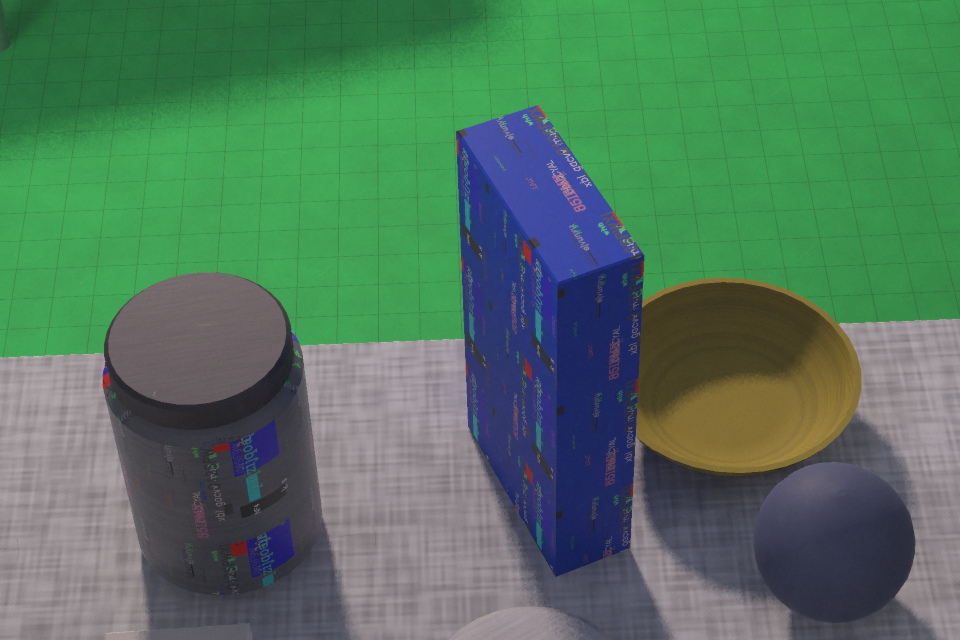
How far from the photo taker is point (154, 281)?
1959 mm

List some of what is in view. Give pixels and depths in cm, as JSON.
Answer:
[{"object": "jar", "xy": [213, 432], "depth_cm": 85.0}, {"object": "bowl", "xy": [741, 377], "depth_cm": 100.2}]

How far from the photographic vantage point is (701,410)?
990 millimetres

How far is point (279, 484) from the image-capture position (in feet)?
2.911

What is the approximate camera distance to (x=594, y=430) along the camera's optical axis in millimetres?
870

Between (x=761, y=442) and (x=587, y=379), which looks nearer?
(x=587, y=379)

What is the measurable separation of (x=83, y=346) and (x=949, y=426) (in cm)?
108.1

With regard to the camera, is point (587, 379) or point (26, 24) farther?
point (26, 24)

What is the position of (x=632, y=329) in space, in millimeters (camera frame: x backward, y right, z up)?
(-835, 59, -4)

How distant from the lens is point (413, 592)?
930 millimetres

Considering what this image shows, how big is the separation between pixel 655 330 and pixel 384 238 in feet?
3.283

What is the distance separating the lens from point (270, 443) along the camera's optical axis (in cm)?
86.6

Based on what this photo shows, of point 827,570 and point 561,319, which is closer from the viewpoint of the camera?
point 561,319

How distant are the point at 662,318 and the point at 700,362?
2.7 cm

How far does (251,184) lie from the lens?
2.042 m

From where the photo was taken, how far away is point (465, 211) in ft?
2.885

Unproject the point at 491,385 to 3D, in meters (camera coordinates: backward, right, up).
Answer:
(-0.929, 0.005, -0.028)

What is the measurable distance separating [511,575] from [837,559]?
0.147 metres
